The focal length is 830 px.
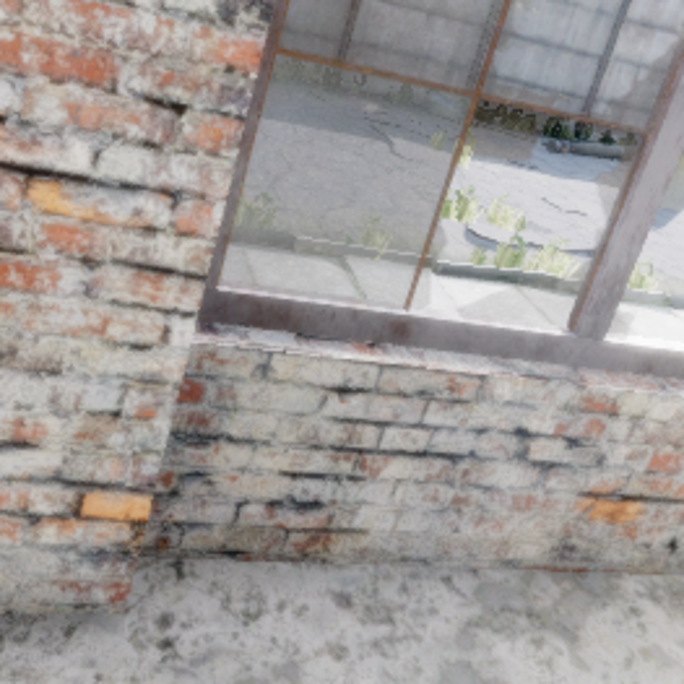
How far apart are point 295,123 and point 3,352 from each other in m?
11.5

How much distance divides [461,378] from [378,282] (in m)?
5.46

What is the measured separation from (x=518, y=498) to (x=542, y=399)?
1.19ft

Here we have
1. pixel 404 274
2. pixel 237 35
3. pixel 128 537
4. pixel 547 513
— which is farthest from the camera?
pixel 404 274

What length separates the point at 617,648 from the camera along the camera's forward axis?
9.02 feet

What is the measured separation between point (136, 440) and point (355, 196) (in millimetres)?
8448

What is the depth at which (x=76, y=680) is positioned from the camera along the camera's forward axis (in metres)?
2.10

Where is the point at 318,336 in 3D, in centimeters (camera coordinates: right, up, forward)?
(-7, 3, 239)

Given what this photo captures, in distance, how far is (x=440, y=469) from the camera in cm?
262

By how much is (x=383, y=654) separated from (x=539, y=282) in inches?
280

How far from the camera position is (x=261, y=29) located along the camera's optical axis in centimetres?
160

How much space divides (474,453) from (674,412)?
0.68 metres

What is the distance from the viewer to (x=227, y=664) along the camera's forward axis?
7.44ft

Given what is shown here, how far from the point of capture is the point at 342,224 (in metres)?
9.12

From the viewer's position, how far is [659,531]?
119 inches

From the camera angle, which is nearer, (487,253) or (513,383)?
(513,383)

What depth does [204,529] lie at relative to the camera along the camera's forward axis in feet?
8.16

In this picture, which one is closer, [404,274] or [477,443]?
[477,443]

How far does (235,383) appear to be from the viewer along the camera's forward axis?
2263mm

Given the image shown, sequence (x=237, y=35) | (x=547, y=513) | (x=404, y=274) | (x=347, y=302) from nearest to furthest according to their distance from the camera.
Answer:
(x=237, y=35)
(x=347, y=302)
(x=547, y=513)
(x=404, y=274)

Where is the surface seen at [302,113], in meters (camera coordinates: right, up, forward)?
(-0.67, 3.91, 13.58)

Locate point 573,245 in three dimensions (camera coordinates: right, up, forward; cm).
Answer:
(293, 130, 1069)

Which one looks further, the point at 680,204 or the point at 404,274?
the point at 680,204
